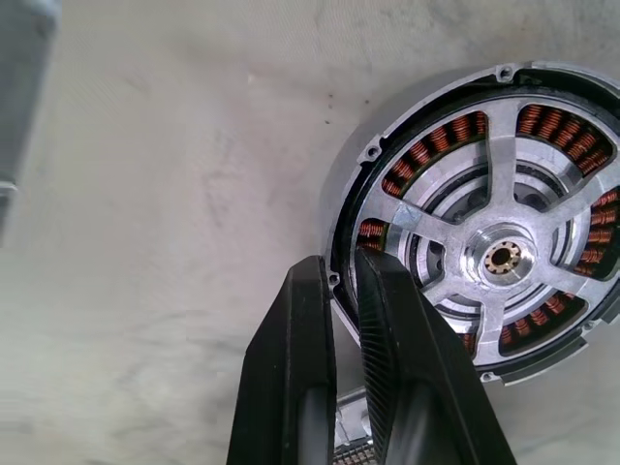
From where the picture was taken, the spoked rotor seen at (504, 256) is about eleven centimetres away.
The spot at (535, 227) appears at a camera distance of ten centimetres.
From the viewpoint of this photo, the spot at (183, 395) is sixteen centimetres away.
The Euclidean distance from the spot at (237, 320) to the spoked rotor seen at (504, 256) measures ten centimetres.
